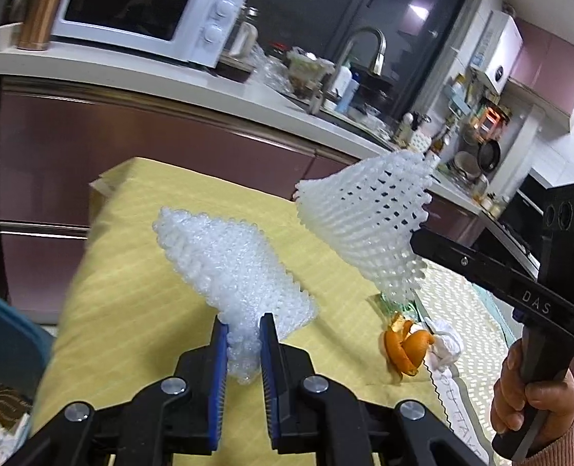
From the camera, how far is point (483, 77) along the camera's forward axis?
1.64 meters

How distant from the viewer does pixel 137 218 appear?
0.900 ft

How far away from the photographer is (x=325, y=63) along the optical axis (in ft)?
3.57

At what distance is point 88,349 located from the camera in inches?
6.06

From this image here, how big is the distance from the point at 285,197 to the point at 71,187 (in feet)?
1.69

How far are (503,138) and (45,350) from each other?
2.66m

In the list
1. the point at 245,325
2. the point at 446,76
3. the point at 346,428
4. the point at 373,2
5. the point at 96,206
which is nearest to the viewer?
the point at 346,428

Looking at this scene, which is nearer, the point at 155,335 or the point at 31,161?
the point at 155,335

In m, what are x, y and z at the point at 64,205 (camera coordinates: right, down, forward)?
(-0.450, -0.061, 0.529)

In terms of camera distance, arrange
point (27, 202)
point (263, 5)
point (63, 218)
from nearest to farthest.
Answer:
point (27, 202) < point (63, 218) < point (263, 5)

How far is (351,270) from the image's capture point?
401 mm

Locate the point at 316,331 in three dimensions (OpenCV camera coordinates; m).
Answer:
(0.028, 0.088, 0.276)

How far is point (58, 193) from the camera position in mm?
506

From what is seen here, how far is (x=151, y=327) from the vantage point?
0.19 metres

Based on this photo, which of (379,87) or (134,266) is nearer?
(134,266)

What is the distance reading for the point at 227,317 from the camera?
11.1cm

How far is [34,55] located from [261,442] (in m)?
0.60

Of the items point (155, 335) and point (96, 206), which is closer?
point (155, 335)

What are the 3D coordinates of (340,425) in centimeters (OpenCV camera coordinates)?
(1.4, 4.4, 6.3)

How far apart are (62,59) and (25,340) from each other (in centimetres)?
45.2

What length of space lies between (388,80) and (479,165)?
3.213 feet

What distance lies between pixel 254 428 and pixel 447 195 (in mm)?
1400

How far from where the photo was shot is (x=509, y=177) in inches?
74.77
